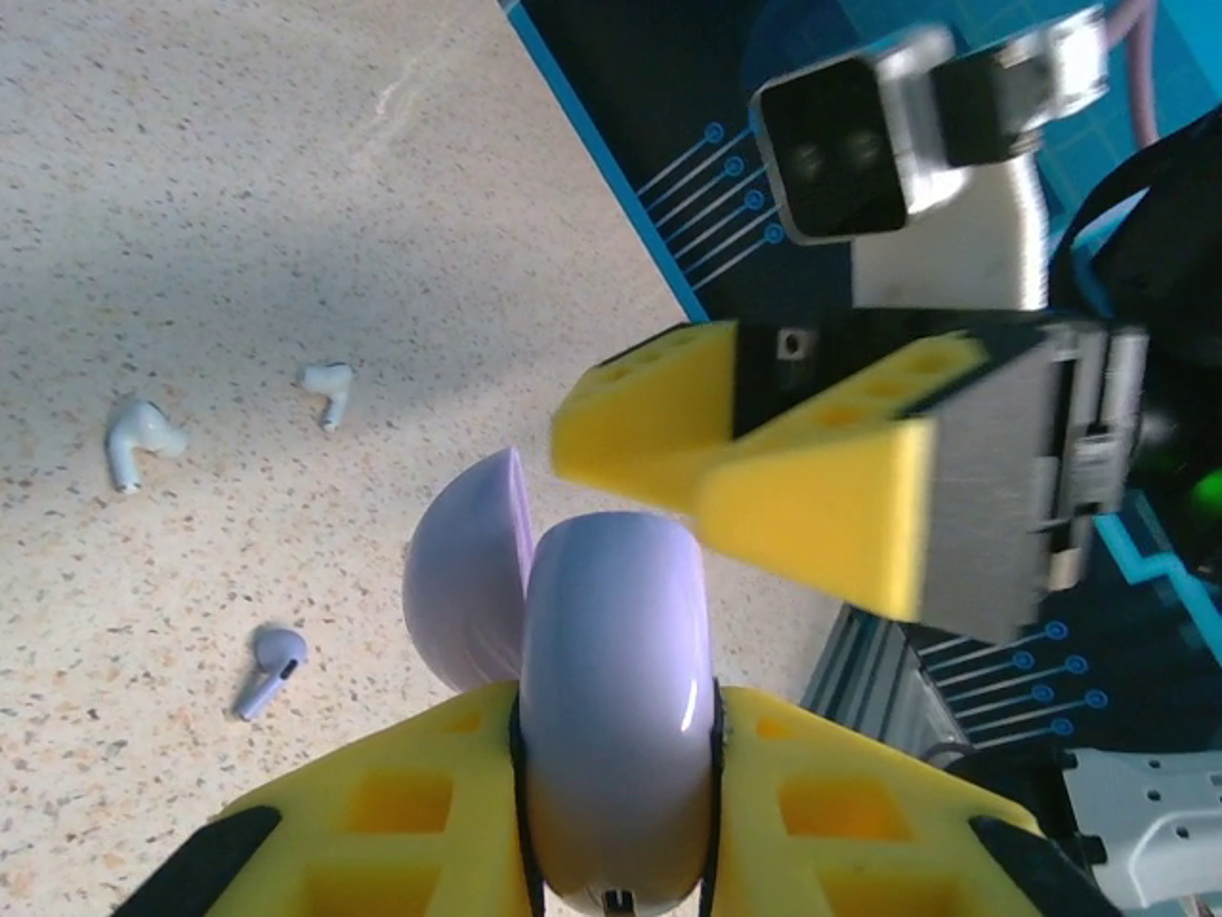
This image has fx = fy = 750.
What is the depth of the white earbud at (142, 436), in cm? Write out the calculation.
Actual span ≈ 2.5 cm
Endpoints: (111, 468), (165, 414)
Span in pixels = √((165 - 111)² + (468 - 414)²) = 76 px
Depth = focal length × actual span / span in pixels = 750 × 2.5 / 76 = 24.7 cm
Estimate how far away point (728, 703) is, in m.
0.082
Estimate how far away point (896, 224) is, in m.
0.178
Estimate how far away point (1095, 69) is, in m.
0.167
